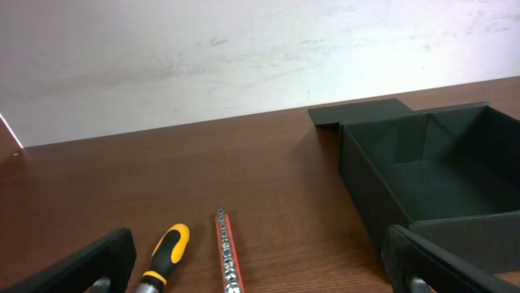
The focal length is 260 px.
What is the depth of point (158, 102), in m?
0.599
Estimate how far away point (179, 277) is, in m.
0.270
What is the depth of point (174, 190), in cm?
40.4
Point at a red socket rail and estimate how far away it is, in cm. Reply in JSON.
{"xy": [227, 260], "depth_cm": 26.1}
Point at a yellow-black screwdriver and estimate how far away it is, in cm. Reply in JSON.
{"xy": [166, 256], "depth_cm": 26.5}
